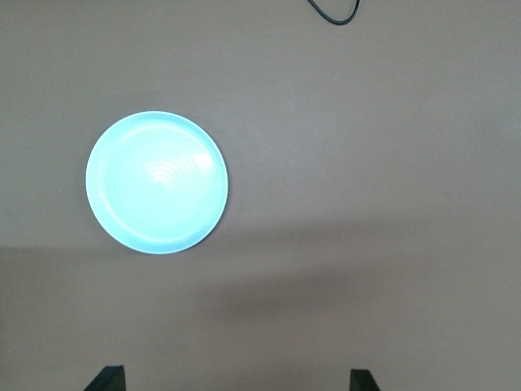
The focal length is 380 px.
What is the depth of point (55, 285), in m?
0.53
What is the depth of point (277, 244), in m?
0.54
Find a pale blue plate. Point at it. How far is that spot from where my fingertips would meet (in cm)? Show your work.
Where the fingertips would meet: pixel (241, 378), depth ≈ 16.4 cm
Pale blue plate: pixel (157, 182), depth ≈ 51.2 cm
Forward = object depth − fingertip depth = 51.2 − 16.4 = 34.8 cm
Right of the fingertips ≈ -13.5 cm
Down from the fingertips ≈ -13.5 cm
Straight-line distance = √(forward² + right² + down²) = √(34.8² + (-13.5)² + (-13.5)²) = 39.7 cm
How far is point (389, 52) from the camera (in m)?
0.50
